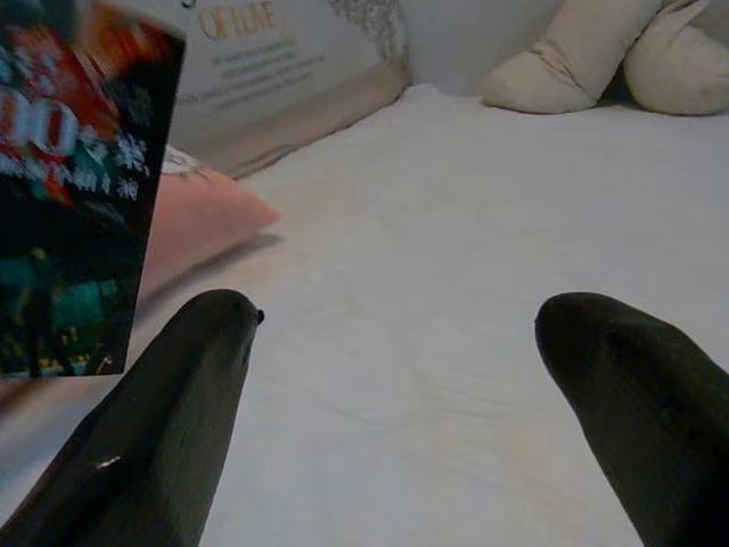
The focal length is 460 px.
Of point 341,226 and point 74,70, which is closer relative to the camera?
point 74,70

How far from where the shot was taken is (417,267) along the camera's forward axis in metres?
0.46

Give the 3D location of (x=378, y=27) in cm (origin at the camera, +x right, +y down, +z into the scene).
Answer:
(3.7, -57.4, 109.1)

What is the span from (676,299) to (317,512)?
0.34 m

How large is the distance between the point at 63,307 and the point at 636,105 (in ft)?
3.47

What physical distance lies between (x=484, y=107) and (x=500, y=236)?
1.955 ft

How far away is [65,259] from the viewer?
254mm

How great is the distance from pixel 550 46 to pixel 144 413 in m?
1.09

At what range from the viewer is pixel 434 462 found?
0.890 feet

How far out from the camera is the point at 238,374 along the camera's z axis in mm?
93

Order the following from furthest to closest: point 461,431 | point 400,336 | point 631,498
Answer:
point 400,336 → point 461,431 → point 631,498

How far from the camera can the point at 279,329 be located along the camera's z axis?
1.240ft

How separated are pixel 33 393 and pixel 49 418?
30 millimetres

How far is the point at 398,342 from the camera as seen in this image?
0.36m

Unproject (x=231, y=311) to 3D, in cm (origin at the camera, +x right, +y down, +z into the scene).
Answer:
(-2.5, 0.8, 9.0)

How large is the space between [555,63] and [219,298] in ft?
3.37

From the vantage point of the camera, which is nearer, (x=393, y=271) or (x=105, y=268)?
(x=105, y=268)

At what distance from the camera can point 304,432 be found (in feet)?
0.96

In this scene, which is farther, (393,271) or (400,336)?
(393,271)

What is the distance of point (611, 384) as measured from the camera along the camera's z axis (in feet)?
0.26

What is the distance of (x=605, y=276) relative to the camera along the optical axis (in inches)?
16.93

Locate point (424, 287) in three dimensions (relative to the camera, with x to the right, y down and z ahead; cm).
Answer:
(5.6, 1.6, 42.5)

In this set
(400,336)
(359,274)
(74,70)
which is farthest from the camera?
(359,274)
